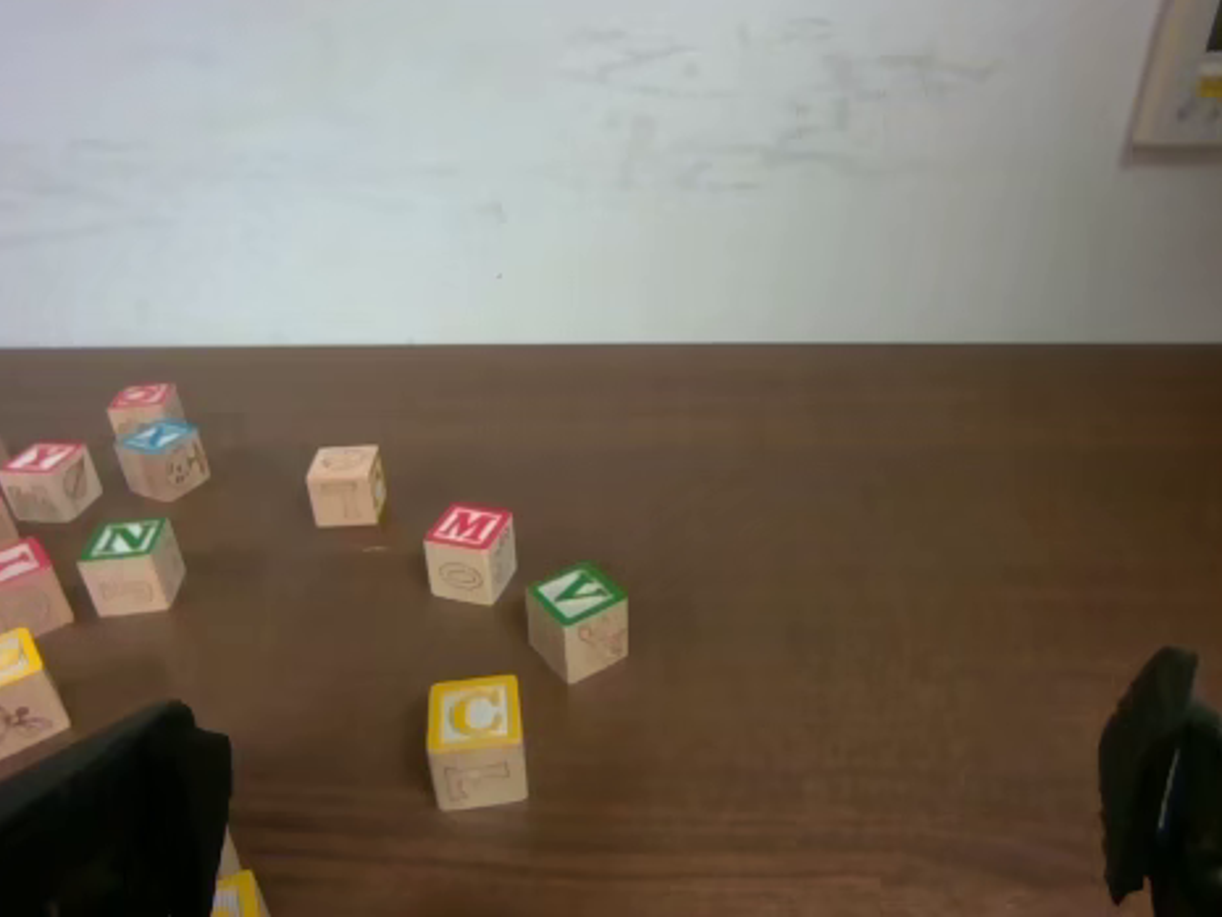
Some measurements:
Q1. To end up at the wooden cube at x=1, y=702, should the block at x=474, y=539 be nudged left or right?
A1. Left.

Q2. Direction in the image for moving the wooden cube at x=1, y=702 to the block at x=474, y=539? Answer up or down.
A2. Up.

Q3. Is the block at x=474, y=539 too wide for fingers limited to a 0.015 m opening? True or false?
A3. True.

